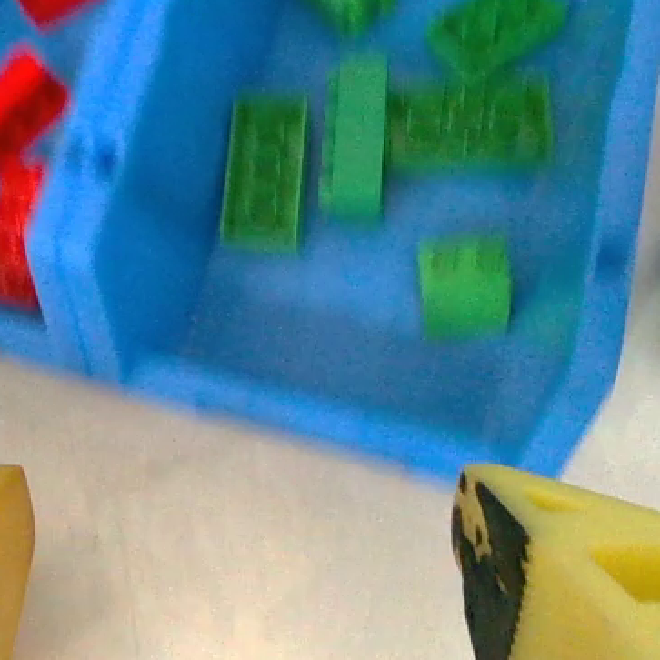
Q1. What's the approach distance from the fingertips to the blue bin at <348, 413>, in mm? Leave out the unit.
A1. 119

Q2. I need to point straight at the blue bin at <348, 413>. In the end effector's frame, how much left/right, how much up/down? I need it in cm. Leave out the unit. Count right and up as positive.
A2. [3.7, -8.7]

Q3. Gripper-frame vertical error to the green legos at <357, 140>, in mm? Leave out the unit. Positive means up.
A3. -21

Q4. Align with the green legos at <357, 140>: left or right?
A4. right

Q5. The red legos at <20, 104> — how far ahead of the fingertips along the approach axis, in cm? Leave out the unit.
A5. 25.0

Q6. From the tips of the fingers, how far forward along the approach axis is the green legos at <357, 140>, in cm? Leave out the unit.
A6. 20.6

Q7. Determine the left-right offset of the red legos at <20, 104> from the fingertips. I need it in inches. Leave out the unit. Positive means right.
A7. -3.9

